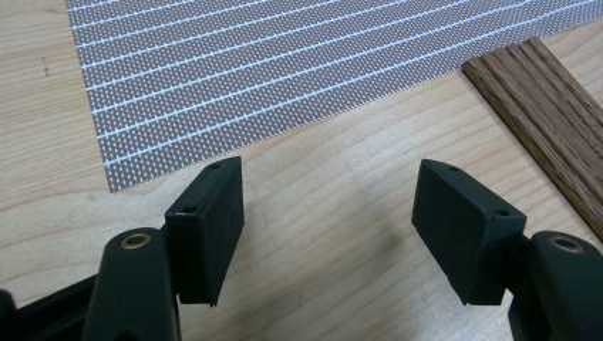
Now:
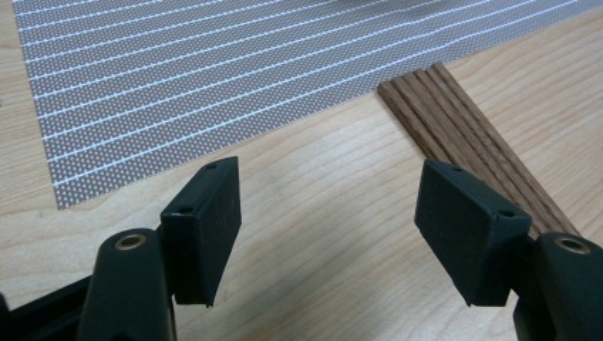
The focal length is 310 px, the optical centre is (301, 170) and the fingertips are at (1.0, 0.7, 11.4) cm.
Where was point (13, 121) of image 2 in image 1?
[60, 92]
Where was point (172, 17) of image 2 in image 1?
out of view
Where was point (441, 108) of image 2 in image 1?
[542, 91]
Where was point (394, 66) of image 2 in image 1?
[480, 41]
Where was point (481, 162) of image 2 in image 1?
[595, 156]
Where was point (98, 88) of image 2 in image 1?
[142, 60]
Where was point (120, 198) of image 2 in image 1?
[176, 182]
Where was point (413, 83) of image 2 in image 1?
[506, 60]
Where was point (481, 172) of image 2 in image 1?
[595, 167]
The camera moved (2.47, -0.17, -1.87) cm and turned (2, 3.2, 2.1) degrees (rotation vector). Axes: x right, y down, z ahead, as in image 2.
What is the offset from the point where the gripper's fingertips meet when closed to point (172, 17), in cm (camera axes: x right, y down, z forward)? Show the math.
In image 1: out of view, so can't triangulate
Depth ≈ 18.1 cm
Right of the camera ≈ -7.6 cm
Down from the camera ≈ -9.1 cm
Offset = (right, down, depth) − fingertips = (-7.6, -9.1, 18.1) − (1.0, 0.7, 11.4) = (-8.6, -9.8, 6.7) cm
If I closed now, would that point be between the fingertips? no
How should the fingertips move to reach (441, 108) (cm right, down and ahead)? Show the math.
In image 1: (542, 91)
Lens distortion: small
With the camera's turn undone = (542, 91) rotated by (-2, -3.2, -2.1) degrees = (511, 97)
Parallax in x = 511 − 441 = 70 px
Pixels from centre = 511 − 301 = 210 px
Depth = (focal length × move right − pixels from centre × move ahead) / parallax = (310 × 2.47 − 210 × (-1.87)) / 70 = (765.7 − (-392.7)) / 70 = 1158.4 / 70 = 16.5 cm
Right of the camera = (x − centre x) × depth / focal length = (441 − 301) × 16.5 / 310 = 7.5 cm
Down from the camera = (y − centre y) × depth / focal length = (108 − 170) × 16.5 / 310 = -3.3 cm
Offset = (right, down, depth) − fingertips = (7.5, -3.3, 16.5) − (1.0, 0.7, 11.4) = (6.5, -4.0, 5.1) cm
If I closed now, would that point be between the fingertips? no
